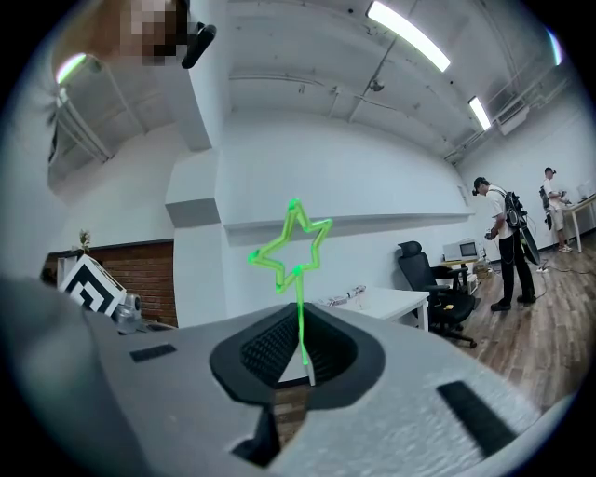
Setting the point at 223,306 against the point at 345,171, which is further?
the point at 345,171

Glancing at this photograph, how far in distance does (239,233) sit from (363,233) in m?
1.290

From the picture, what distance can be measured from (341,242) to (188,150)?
1.737 metres

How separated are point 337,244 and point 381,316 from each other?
2.712 ft

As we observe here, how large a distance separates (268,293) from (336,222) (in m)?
0.969

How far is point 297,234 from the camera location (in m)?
1.340

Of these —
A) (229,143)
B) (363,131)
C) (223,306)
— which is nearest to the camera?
(223,306)

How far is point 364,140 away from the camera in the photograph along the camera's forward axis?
5.870 ft

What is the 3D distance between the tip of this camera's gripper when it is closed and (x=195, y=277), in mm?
1108

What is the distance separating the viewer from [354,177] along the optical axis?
1.481 metres

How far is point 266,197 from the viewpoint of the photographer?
119.9 cm

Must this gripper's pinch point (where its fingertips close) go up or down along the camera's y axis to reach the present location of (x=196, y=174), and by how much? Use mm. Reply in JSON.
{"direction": "up", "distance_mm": 541}

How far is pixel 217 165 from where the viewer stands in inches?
38.96

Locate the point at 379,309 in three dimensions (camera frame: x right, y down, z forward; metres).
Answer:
(0.487, 0.451, 0.728)

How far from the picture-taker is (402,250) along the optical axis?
1371 millimetres

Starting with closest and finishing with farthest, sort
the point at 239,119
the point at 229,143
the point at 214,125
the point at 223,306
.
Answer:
the point at 223,306
the point at 214,125
the point at 229,143
the point at 239,119

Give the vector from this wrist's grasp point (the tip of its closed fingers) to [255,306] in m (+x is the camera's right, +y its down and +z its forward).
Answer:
(-0.360, 0.541, 0.976)

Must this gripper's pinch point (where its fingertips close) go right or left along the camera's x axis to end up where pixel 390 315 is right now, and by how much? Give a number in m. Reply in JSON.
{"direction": "right", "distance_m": 0.519}

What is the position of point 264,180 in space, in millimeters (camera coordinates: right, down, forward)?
(-321, -516, 1244)

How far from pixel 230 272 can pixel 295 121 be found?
1998 millimetres

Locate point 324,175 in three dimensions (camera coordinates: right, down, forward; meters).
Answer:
(0.264, -0.628, 1.395)

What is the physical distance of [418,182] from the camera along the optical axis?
5.941 feet

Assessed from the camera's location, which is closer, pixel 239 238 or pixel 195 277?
pixel 195 277

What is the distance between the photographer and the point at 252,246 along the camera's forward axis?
122.4cm

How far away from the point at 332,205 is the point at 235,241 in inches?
38.12

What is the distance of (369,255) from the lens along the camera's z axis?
1.416m

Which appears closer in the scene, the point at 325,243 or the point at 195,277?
the point at 195,277
